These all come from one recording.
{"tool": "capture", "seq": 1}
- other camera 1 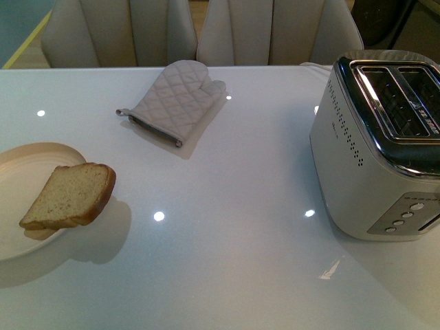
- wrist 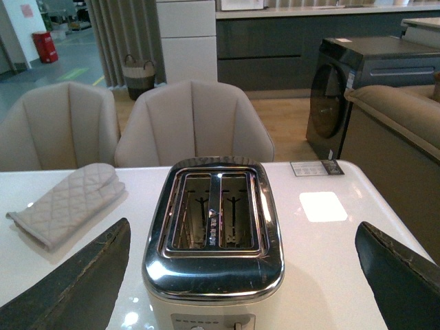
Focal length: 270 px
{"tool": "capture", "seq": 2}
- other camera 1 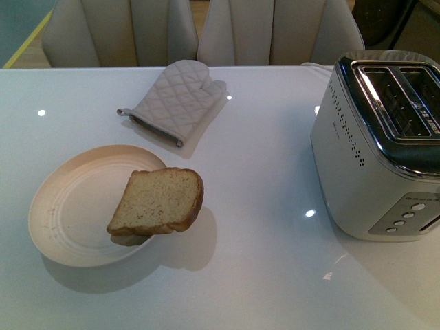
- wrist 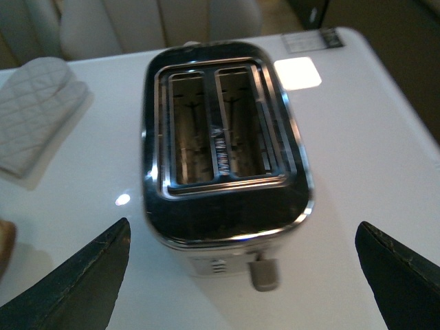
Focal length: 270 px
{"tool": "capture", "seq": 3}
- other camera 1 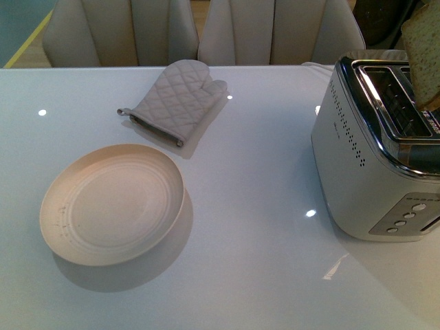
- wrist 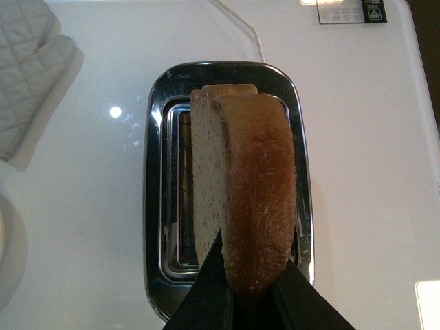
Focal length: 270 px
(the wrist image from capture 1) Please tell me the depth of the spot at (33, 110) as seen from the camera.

approximately 92.7 cm

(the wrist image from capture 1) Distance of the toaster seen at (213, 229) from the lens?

approximately 32.1 cm

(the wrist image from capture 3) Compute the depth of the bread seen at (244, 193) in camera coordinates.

approximately 6.3 cm

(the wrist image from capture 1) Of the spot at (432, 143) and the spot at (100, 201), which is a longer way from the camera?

the spot at (432, 143)

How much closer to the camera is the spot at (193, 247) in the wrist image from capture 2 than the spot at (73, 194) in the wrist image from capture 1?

42.6 cm

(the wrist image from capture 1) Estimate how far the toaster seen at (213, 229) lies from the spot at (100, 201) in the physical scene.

approximately 40.9 cm

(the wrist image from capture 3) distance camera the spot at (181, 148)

approximately 26.4 cm

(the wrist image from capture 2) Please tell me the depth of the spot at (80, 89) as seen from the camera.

approximately 54.3 cm

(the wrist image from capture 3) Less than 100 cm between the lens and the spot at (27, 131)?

yes

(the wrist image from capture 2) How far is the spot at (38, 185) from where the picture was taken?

approximately 46.0 cm

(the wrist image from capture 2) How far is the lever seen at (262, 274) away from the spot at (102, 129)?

approximately 41.4 cm

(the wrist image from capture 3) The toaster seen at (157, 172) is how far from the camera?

approximately 25.4 cm

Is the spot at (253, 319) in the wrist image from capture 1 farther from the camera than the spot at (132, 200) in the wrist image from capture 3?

no

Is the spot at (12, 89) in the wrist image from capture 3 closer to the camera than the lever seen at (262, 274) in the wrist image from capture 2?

no

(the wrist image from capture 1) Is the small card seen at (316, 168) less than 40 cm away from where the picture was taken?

no

